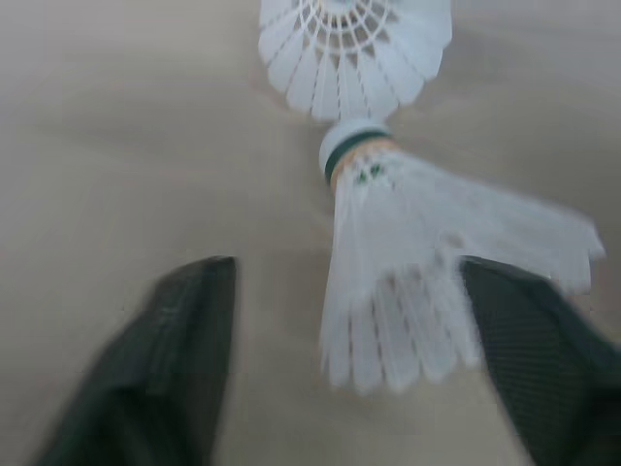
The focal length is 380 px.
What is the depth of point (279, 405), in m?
0.087
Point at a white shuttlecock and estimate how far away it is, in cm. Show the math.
Pixel: (345, 58)
Opposite edges: (263, 60), (441, 60)
Apparent size = 441 - 263 = 178 px
Physical size: about 6.9 cm
Depth = focal length * physical size / apparent size = 380 * 6.9 / 178 = 14.7 cm
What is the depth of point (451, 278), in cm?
10.1
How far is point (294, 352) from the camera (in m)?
0.097
